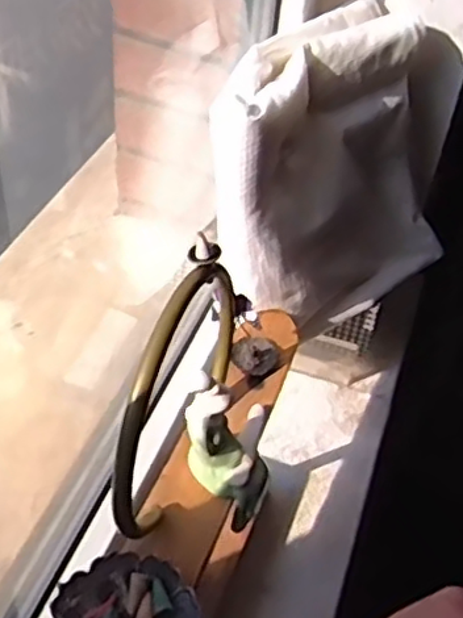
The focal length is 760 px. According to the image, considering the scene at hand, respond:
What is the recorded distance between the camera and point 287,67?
542 mm

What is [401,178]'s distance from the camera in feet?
2.143

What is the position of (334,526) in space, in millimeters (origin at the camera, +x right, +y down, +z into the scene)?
(81, 164, 612)

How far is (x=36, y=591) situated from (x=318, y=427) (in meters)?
0.258

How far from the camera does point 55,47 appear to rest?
164.7cm

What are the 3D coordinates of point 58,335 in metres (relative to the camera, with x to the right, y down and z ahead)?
(-0.160, 0.021, 0.726)

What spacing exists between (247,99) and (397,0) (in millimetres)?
188

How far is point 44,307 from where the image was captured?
77.8 centimetres

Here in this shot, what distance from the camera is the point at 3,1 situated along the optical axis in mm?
1533

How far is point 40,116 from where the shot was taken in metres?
1.712

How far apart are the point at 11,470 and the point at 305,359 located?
264 mm

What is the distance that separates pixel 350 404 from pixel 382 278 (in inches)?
4.57

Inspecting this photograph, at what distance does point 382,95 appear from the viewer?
59.2cm

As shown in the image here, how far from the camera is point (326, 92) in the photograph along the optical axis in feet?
1.844

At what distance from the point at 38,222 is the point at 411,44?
51.7 centimetres

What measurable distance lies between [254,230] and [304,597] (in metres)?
0.264

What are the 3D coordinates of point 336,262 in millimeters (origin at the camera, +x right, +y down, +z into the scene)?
(87, -41, 627)

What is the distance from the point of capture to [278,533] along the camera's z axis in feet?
1.979
